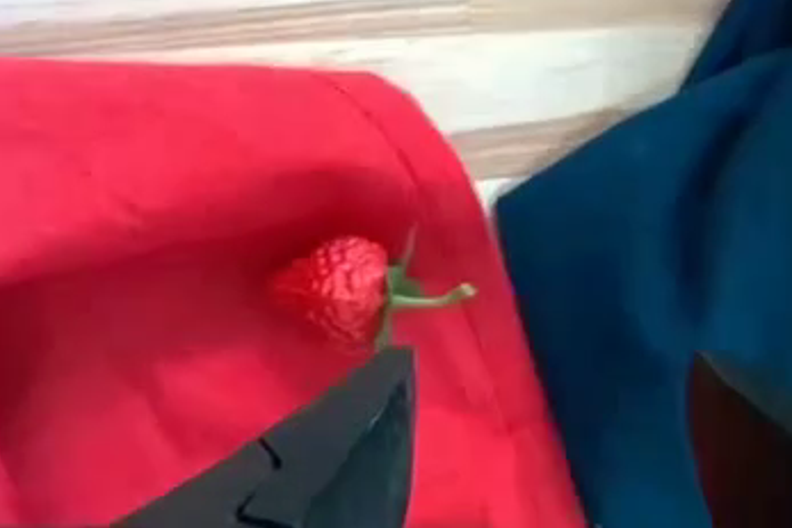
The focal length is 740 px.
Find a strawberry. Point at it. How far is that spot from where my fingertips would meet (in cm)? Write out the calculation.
Where the fingertips would meet: at (566, 385), depth ~ 11.0 cm
Strawberry: at (343, 286), depth ~ 19.3 cm
Ahead = object depth - fingertip depth = 19.3 - 11.0 = 8.3 cm
Right of the fingertips ~ -5.0 cm
Down from the fingertips ~ -1.1 cm
Distance = sqrt(ahead**2 + right**2 + down**2) = sqrt(8.3**2 + (-5.0)**2 + (-1.1)**2) = 9.8 cm
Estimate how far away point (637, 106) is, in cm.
25.2
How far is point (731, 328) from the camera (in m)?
0.249
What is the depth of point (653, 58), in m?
0.253
